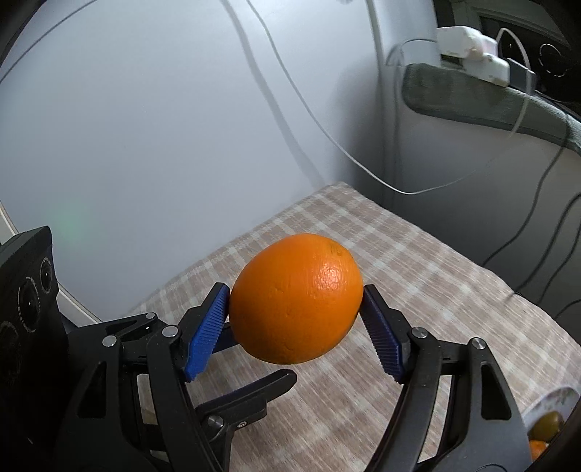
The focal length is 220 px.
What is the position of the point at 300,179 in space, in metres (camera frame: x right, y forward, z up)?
(0.013, 0.340, 0.077)

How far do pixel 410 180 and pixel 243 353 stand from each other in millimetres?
413

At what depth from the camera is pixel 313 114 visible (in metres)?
0.295

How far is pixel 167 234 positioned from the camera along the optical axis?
26.0cm

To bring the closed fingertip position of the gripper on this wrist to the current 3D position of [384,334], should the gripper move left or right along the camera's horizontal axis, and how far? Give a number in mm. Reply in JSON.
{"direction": "right", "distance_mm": 36}

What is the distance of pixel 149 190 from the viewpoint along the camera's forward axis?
0.724 ft

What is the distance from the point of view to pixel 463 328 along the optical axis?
152 millimetres

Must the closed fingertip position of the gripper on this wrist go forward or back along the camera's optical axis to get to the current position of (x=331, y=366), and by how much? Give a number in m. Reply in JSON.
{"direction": "forward", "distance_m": 0.037}

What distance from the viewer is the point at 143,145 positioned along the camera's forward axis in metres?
0.192

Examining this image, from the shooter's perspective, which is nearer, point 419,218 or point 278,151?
point 278,151

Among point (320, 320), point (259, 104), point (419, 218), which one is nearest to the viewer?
point (320, 320)

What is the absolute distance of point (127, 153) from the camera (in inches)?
7.28

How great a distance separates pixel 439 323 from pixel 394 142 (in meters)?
0.347

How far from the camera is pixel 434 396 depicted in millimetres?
40

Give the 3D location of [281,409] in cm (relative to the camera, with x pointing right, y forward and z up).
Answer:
(-0.9, 14.0, -14.8)

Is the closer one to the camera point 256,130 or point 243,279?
point 243,279

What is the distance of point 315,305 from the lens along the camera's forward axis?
0.283 ft

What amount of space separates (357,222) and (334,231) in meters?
0.035

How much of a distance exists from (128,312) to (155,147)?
0.781ft

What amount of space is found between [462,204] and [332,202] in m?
0.239

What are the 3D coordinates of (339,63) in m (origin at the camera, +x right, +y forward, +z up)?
(0.073, 0.268, 0.254)

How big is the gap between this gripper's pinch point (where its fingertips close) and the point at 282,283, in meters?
0.042

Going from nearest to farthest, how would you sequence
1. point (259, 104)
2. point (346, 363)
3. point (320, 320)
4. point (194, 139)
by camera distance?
point (320, 320)
point (346, 363)
point (194, 139)
point (259, 104)

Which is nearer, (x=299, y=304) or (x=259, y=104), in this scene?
(x=299, y=304)

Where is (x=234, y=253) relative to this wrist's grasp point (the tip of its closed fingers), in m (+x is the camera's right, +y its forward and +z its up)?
(-0.079, 0.165, 0.004)

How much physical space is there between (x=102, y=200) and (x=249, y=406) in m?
0.257

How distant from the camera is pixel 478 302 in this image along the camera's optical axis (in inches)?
6.41
